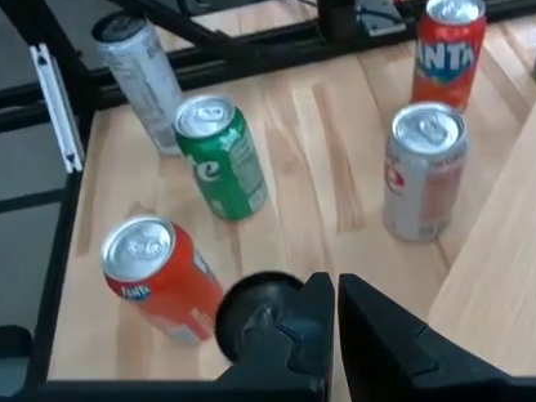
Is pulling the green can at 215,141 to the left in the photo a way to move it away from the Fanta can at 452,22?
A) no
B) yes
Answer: B)
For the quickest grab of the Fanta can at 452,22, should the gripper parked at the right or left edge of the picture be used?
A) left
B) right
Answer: B)
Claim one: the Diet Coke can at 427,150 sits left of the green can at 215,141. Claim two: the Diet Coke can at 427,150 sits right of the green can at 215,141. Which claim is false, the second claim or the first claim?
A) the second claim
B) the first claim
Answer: B)
